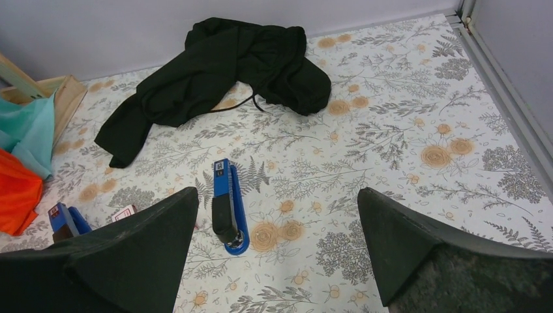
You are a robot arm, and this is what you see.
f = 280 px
In this photo, of the spot at pixel (80, 165) and the spot at pixel (447, 252), the one closer to the camera is the spot at pixel (447, 252).
Depth-wise, of the spot at pixel (429, 133) and the spot at pixel (366, 55), the nearer is the spot at pixel (429, 133).
Of the spot at pixel (14, 171) and the spot at pixel (17, 130), the one with the larger depth is the spot at pixel (17, 130).
Along the camera's viewing axis, the spot at pixel (195, 96) is 55.1cm out.
A straight line from the spot at pixel (429, 133) to the spot at pixel (447, 252) would be 42.3cm long.
